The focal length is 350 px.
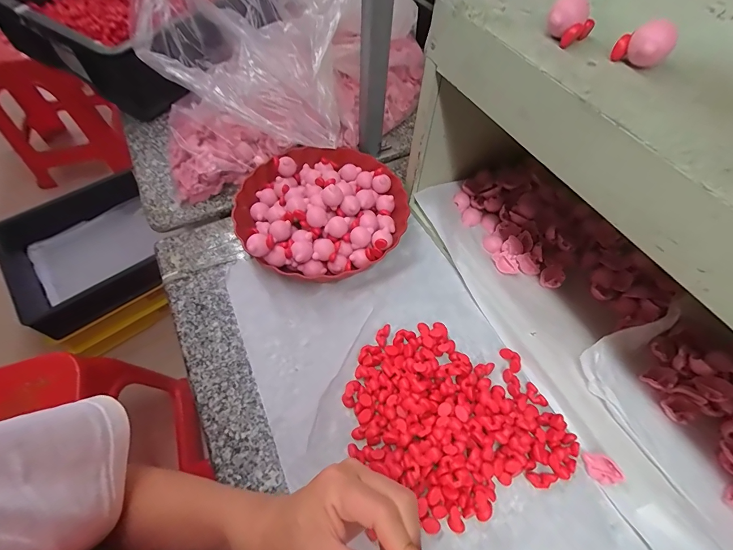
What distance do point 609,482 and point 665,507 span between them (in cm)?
5.3

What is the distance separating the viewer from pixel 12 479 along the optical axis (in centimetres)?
20.5

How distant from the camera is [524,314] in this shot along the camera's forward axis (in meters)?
0.465

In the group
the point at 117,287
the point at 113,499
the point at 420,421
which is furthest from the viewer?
the point at 117,287

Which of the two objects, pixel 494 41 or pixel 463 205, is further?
pixel 463 205

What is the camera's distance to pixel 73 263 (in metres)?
1.266

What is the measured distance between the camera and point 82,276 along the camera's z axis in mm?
1287

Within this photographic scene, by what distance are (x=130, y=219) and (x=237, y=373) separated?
3.998ft

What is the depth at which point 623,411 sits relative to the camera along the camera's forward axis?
404mm

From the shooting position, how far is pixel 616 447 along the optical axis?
0.390m

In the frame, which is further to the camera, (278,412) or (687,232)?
(278,412)

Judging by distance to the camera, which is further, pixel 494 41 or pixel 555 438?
pixel 555 438

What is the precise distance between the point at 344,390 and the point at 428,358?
10.7 centimetres

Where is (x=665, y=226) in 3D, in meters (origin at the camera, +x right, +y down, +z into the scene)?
(0.203, -0.033, 0.240)

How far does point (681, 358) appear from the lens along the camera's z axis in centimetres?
41.8

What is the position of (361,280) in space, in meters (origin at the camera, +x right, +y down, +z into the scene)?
(-0.008, 0.008, 0.499)

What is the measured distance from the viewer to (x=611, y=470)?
1.233ft

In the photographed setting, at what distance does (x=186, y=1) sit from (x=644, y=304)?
84.2 cm

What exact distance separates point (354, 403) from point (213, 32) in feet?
2.046

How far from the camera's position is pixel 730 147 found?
23.0cm

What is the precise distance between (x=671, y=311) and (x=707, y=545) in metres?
0.239

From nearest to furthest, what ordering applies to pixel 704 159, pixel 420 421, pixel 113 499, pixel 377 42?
pixel 704 159
pixel 113 499
pixel 420 421
pixel 377 42

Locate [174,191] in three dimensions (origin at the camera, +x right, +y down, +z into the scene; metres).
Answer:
(-0.307, -0.133, 0.566)
